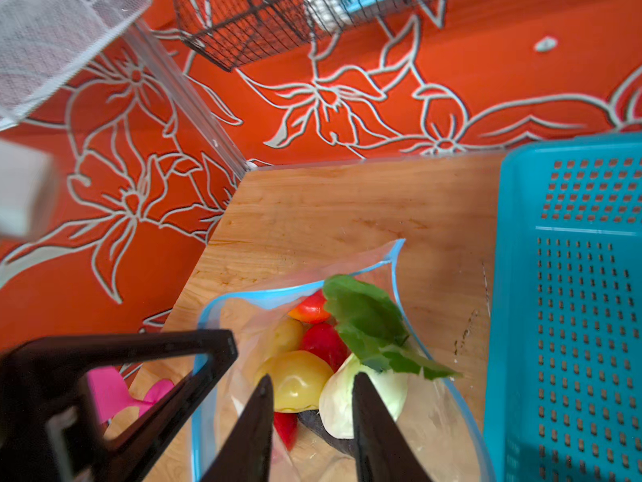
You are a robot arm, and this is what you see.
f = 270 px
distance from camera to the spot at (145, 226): 549 mm
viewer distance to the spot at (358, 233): 468 mm
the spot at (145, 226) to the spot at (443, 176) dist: 582 mm
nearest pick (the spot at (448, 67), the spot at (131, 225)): The spot at (448, 67)
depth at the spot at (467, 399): 300 mm
